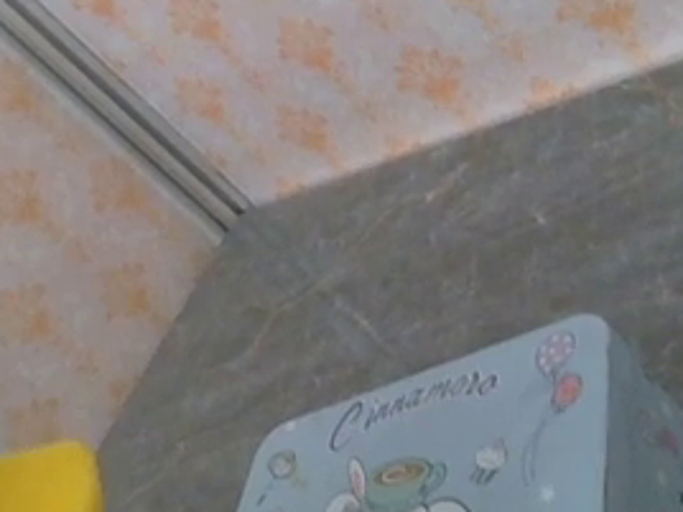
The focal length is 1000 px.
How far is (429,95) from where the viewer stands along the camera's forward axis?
0.706 meters

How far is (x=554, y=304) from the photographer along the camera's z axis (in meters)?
0.490

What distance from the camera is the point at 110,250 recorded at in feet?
2.794

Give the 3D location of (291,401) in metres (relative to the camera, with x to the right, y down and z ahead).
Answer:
(-0.030, 0.087, 0.604)

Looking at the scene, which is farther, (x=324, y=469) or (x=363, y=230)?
(x=363, y=230)

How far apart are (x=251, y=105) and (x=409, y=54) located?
17.1 centimetres

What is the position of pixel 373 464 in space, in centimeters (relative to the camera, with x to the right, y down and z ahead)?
(1.2, 7.7, 37.4)

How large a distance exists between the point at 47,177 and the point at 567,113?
442mm

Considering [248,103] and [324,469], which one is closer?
[324,469]

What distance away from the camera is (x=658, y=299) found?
442 mm

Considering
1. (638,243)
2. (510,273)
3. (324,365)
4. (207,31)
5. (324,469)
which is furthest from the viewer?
(207,31)

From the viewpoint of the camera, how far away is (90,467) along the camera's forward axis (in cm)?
17.4

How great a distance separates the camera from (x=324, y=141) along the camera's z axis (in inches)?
31.46

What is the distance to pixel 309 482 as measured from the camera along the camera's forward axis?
0.396m

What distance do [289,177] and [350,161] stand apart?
2.85 inches

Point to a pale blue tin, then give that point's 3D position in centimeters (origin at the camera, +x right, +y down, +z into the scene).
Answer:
[508, 464], at (5.3, 6.7, 32.5)

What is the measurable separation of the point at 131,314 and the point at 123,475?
0.630 ft

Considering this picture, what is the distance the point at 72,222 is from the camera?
832mm
